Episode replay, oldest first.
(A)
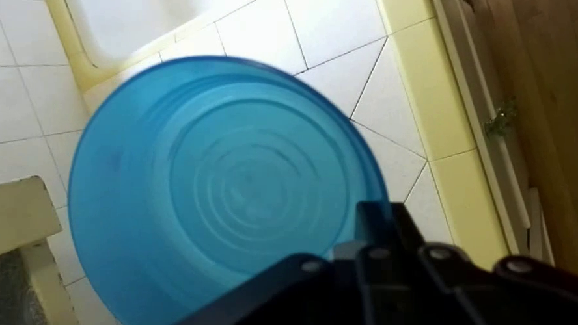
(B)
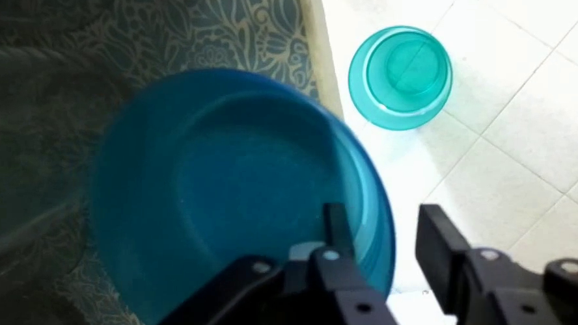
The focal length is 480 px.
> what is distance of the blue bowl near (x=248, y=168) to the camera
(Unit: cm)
19.4
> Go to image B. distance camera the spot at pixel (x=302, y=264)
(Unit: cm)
13.1
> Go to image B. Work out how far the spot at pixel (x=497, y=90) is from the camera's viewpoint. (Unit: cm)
50.5
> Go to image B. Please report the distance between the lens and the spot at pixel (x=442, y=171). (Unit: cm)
54.5
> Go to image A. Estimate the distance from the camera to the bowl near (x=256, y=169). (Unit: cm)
19.4
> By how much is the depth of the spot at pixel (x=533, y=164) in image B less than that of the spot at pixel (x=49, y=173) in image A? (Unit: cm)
19.5
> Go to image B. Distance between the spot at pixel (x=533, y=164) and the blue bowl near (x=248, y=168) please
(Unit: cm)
42.4
